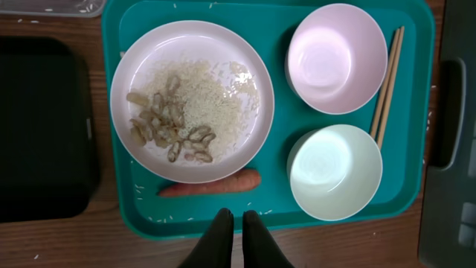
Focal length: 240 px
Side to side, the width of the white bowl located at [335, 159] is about 11.4 cm.
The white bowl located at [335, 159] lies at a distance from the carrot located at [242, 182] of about 13.7 cm.
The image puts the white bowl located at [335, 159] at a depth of 33.5 cm.
